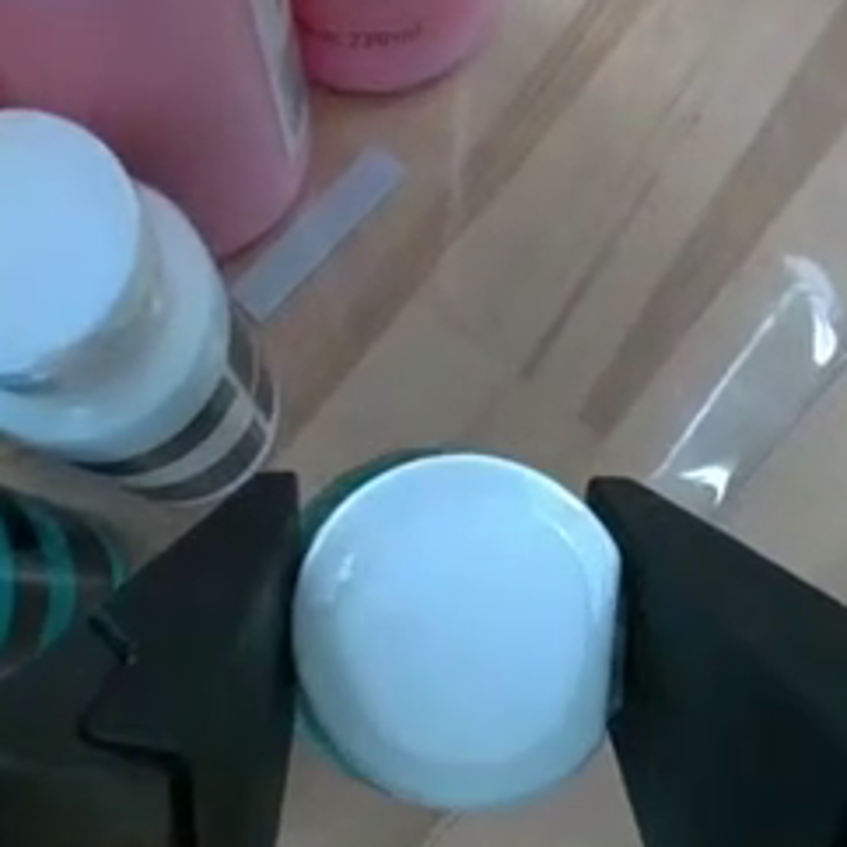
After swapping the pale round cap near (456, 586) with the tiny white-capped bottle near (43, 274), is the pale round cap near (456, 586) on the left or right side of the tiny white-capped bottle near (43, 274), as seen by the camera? left
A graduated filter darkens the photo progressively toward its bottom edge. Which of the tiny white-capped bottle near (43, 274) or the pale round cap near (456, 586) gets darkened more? the pale round cap
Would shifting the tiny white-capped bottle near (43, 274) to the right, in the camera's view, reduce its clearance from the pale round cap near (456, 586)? yes
